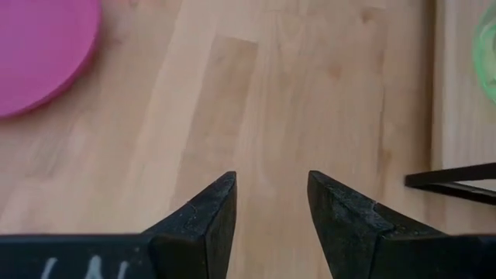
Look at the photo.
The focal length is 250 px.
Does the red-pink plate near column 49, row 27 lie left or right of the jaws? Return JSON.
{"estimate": "left"}

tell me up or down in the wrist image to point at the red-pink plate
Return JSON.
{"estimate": "up"}

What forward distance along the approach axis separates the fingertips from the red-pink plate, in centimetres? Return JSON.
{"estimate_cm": 18.6}

